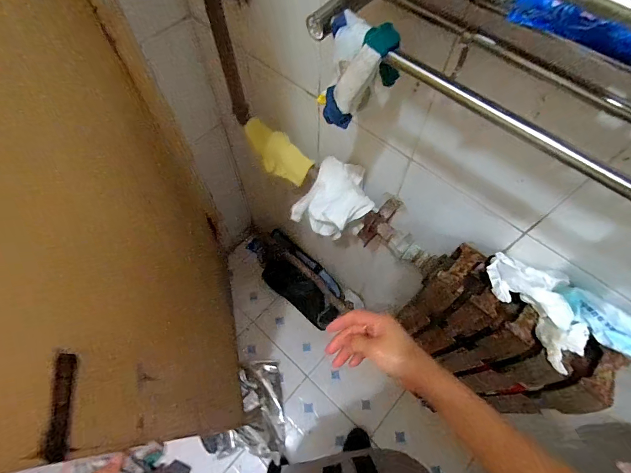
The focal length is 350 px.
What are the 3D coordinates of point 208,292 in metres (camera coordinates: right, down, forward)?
(-0.409, 0.214, 1.325)

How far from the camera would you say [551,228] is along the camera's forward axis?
0.47 meters

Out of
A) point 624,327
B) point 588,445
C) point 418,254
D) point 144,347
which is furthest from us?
point 144,347

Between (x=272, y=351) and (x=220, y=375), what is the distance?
0.694 ft

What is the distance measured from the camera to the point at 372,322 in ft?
1.30

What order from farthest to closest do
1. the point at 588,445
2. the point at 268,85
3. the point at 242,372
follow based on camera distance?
the point at 242,372, the point at 588,445, the point at 268,85

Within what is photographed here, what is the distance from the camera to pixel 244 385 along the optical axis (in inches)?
51.70

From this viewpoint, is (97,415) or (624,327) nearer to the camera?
(624,327)

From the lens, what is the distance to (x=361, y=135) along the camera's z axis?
1.995 ft

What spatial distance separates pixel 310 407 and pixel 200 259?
0.69 m

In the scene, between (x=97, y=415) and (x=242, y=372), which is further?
(x=242, y=372)

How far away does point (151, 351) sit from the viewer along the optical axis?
42.44 inches

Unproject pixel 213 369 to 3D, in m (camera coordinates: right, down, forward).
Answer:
(-0.372, 0.484, 1.259)

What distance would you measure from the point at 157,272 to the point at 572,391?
1080 mm

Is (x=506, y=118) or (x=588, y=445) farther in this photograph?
(x=588, y=445)

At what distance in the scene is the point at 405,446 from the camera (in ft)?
4.03

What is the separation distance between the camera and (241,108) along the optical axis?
0.71 metres

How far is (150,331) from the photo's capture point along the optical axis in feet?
3.56

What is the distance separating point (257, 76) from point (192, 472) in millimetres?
1268

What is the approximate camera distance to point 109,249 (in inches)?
36.66

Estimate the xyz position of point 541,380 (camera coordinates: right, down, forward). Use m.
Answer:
(0.327, 0.208, 0.503)

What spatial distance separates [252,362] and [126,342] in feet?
1.63

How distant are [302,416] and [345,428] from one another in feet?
0.54
